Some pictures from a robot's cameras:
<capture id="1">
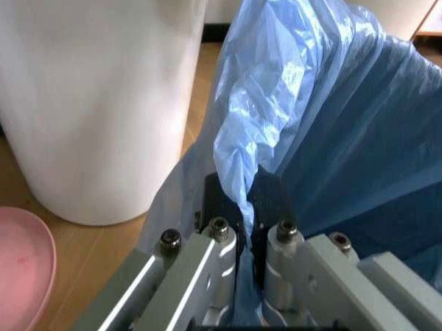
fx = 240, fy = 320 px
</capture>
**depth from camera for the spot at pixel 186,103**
About 43.8 cm from the camera.

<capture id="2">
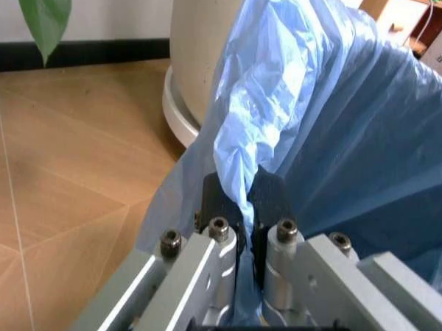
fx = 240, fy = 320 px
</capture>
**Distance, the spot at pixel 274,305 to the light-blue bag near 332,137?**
Around 13.9 cm.

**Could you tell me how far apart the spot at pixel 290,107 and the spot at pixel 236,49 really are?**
Looks like 3.8 cm.

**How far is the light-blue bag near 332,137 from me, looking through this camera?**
Approximately 19.9 cm.

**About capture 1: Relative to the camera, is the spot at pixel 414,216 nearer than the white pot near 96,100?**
Yep

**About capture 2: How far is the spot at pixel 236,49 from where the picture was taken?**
I'd estimate 13.0 cm.

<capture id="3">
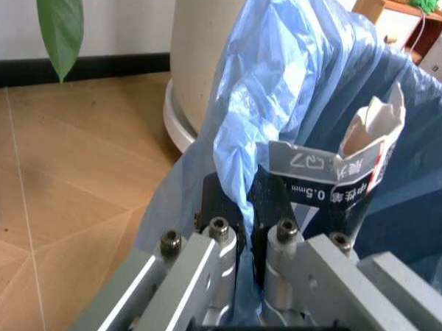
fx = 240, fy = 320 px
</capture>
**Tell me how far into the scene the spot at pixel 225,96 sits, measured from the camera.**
That's 12.7 cm.

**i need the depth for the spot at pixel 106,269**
The camera is 48.3 cm from the spot at pixel 106,269.

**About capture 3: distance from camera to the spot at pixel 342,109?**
18.6 cm or so.

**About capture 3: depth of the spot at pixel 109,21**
That's 74.9 cm.

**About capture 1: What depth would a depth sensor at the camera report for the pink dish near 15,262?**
Roughly 38.5 cm from the viewpoint.

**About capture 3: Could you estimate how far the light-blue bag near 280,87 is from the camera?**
About 11.7 cm.

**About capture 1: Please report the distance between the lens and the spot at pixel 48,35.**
I'd say 25.8 cm.

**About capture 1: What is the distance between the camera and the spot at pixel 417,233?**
19.8 cm.

